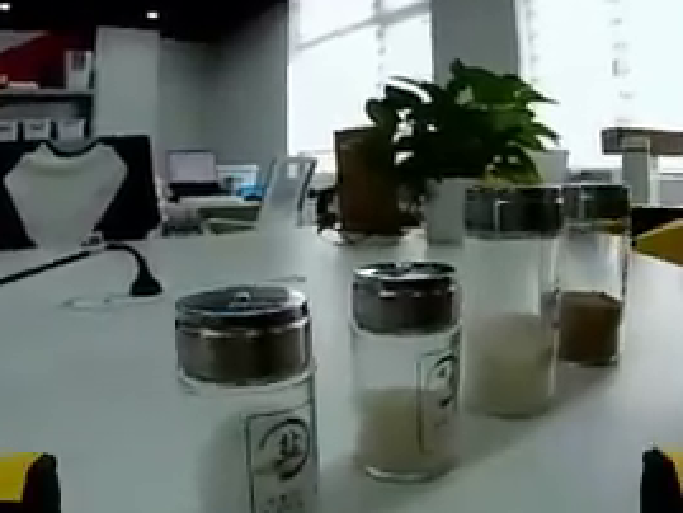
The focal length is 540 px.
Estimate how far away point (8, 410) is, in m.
0.25
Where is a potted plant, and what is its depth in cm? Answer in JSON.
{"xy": [458, 133], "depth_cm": 100.2}
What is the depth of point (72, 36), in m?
4.52
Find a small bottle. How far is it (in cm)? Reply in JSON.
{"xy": [516, 222], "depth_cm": 25.6}
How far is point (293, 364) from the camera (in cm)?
15.9
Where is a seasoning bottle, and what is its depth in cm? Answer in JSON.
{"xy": [402, 303], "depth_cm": 20.3}
